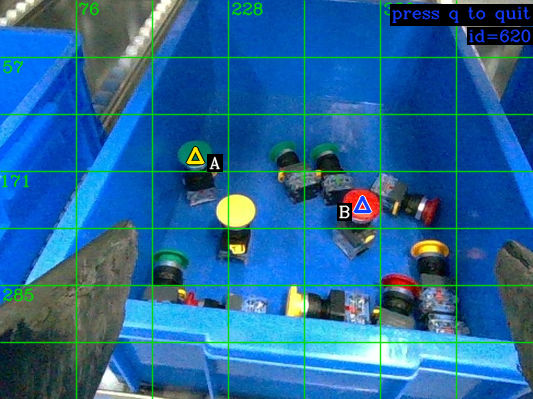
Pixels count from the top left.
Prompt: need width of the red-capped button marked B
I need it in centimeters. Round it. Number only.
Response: 4

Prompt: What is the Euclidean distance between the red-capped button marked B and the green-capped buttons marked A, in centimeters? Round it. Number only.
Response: 20

